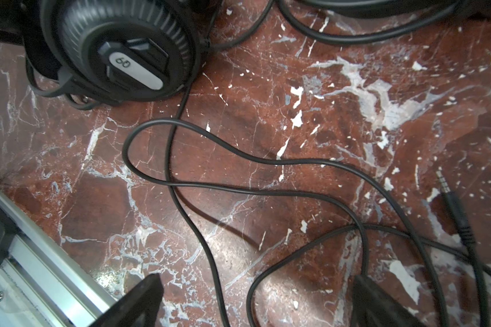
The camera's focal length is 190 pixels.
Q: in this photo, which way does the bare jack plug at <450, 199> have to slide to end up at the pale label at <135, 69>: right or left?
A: Left.
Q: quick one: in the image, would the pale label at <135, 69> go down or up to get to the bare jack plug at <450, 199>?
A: Down.
